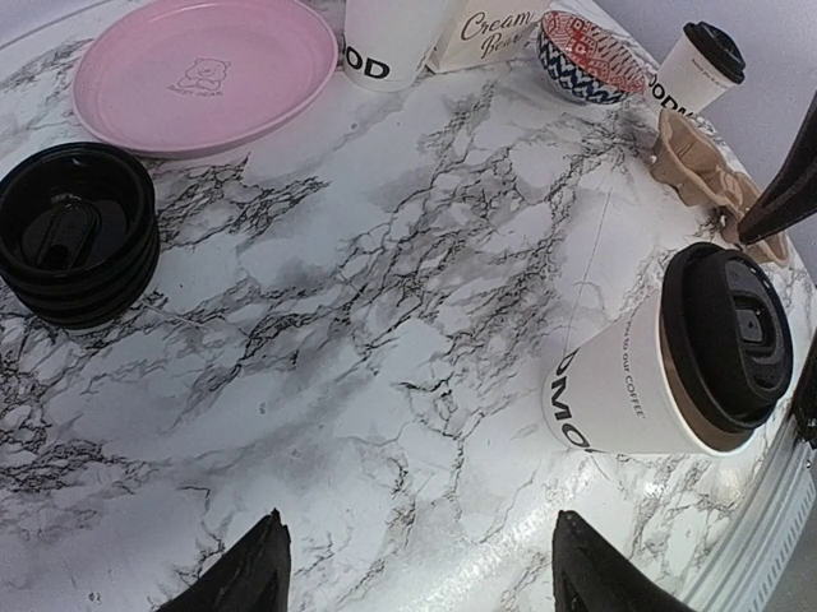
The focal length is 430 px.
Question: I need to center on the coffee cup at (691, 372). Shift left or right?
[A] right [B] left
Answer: A

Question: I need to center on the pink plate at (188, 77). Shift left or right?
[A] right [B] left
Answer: B

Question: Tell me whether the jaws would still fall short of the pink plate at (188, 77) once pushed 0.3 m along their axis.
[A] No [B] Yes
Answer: A

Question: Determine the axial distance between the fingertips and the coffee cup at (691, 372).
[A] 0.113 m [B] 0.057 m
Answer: B

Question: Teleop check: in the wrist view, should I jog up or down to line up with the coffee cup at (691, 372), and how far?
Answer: 0.008 m up.

